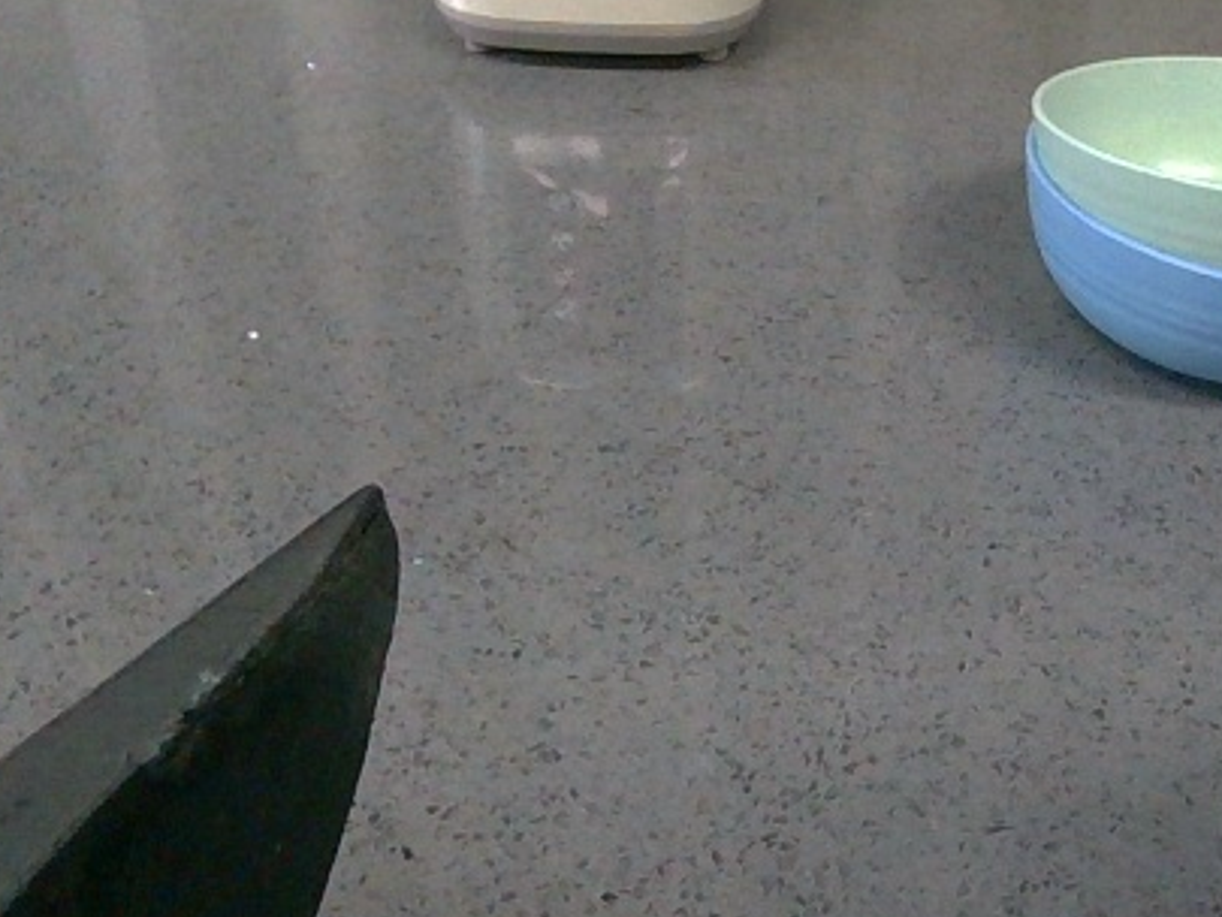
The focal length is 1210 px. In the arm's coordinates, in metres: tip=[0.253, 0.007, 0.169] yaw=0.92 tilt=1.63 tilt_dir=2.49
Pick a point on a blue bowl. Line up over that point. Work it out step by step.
Blue bowl: at (1214, 324)
Where the gripper would land: below the image
Offset right in the image ≈ 0.111 m
Offset up in the image ≈ 0.200 m
Image right, in the arm's axes = (cos(yaw), sin(yaw)) = (cos(0.92), sin(0.92)) = (0.606, 0.796)
Image up, in the arm's axes = (-sin(yaw), cos(yaw)) = (-0.796, 0.606)
Move = offset right × image right + offset up × image up = 0.111 × (0.606, 0.796) + 0.200 × (-0.796, 0.606) = (-0.092, 0.210) m
New position = tip + move = (0.253, 0.007) + (-0.092, 0.210) = (0.161, 0.217) m
Distance to move = √((-0.092)² + 0.210²) = 0.229 m
Lined up before moving (within 0.02 m)? 0.229 ≥ 0.02, so no
